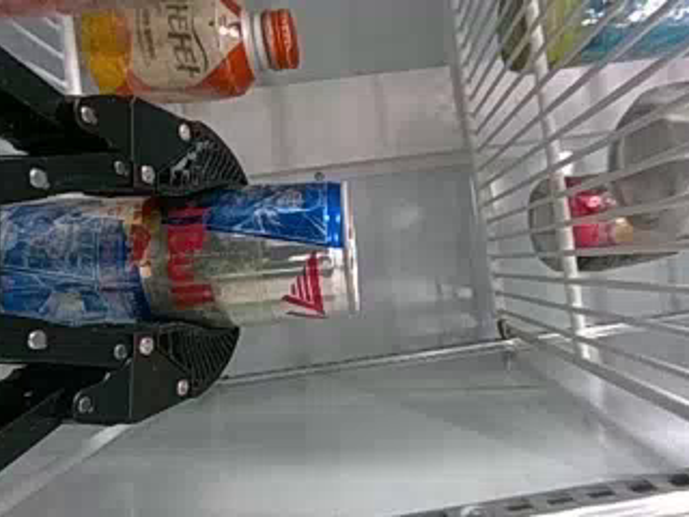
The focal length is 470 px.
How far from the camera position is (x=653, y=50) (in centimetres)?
29.8

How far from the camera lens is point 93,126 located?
0.127 metres

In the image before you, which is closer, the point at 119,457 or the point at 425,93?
the point at 119,457

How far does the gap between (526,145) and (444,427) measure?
0.320 m

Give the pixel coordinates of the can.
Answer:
(287,263)

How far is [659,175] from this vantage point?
177 millimetres

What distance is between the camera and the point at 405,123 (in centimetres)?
45.1

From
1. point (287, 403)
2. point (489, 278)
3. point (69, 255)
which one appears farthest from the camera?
point (489, 278)

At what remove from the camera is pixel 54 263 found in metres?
0.172

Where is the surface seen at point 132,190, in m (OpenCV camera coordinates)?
(-0.061, -0.020, 0.143)

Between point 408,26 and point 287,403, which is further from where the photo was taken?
point 408,26

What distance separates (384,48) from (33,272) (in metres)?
0.395

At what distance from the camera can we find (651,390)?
19.7 centimetres

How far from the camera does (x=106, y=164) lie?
129mm

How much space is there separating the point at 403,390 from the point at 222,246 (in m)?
0.209

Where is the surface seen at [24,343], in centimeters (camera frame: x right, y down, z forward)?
(-6.6, 1.8, 10.4)

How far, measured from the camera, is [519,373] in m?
0.323

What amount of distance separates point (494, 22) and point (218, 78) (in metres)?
0.244
